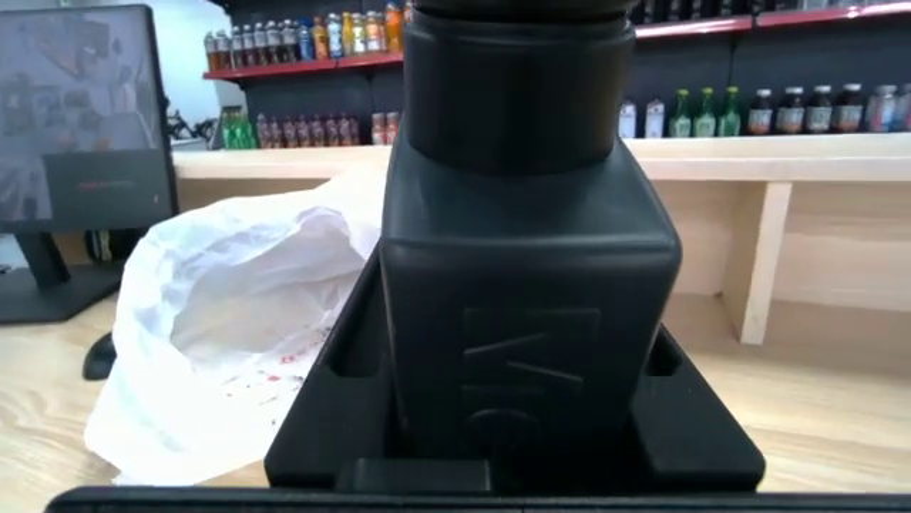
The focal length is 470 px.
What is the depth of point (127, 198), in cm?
60.5
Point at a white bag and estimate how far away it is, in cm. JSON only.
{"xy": [242, 272], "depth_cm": 54.3}
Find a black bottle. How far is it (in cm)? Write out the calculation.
Location: (530, 242)
Edges: (382, 235), (678, 238)
Span in the image = √((678 − 382)² + (238 − 235)²) = 296 px
True span ≈ 3.7 cm
Depth = focal length × true span / span in the image = 470 × 3.7 / 296 = 5.9 cm
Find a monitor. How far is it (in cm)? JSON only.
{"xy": [87, 166], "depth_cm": 60.1}
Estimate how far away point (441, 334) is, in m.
0.061
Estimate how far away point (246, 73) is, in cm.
199.9
